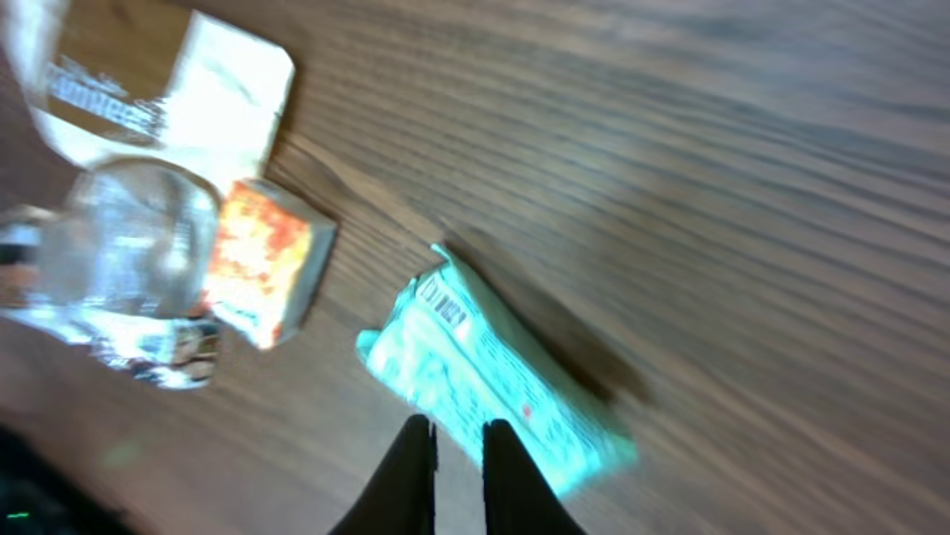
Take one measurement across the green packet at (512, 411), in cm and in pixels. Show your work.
Real span ≈ 11.2 cm
Endpoints: (398, 297), (582, 482)
Span in pixels = √((582 − 398)² + (482 − 297)²) = 261 px
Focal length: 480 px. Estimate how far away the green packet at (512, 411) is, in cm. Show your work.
Distance = focal length × real span ÷ span in pixels = 480 × 11.2 ÷ 261 = 20.6 cm
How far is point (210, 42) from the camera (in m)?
0.208
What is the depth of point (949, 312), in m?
0.168
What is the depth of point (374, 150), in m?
0.228
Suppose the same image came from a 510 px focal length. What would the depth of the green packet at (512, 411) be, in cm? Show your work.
Distance = focal length × real span ÷ span in pixels = 510 × 11.2 ÷ 261 = 21.9 cm
